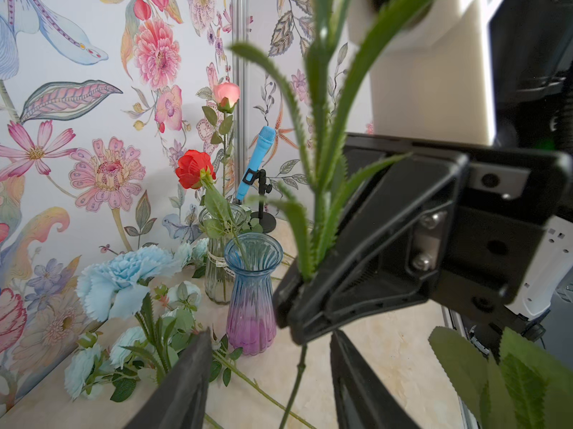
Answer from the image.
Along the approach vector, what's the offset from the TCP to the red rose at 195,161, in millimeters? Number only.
379
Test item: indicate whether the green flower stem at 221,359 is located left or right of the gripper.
left
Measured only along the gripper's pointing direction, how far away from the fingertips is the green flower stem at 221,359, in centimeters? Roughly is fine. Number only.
22
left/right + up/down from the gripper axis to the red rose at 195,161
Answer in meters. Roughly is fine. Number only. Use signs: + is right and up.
[-0.14, -0.04]
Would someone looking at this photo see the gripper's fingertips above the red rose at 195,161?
no
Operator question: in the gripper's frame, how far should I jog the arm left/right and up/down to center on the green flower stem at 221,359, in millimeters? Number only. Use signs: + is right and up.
[-95, -356]
